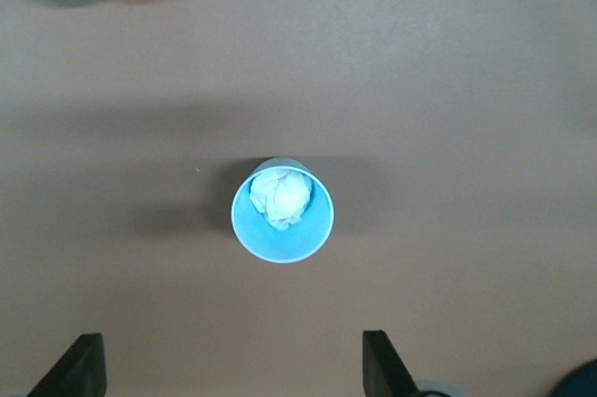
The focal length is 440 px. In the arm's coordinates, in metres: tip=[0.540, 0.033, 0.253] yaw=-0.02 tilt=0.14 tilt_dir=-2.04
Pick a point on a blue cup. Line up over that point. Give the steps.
Blue cup: at (272, 244)
Spot straight below the gripper: (263, 186)
Offset right in the image ~ 0.009 m
Offset up in the image ~ -0.044 m
Image right, in the arm's axes = (cos(yaw), sin(yaw)) = (cos(-0.02), sin(-0.02)) = (1.000, -0.020)
Image up, in the arm's axes = (-sin(yaw), cos(yaw)) = (0.020, 1.000)
Move = offset right * image right + offset up * image up = 0.009 * (1.000, -0.020) + (-0.044) * (0.020, 1.000) = (0.008, -0.044) m
New position = tip + move = (0.540, 0.033) + (0.008, -0.044) = (0.548, -0.011) m
Length of the move = sqrt(0.008**2 + (-0.044)**2) = 0.045 m
Lined up before moving (within 0.02 m)? 0.045 >= 0.02, so no
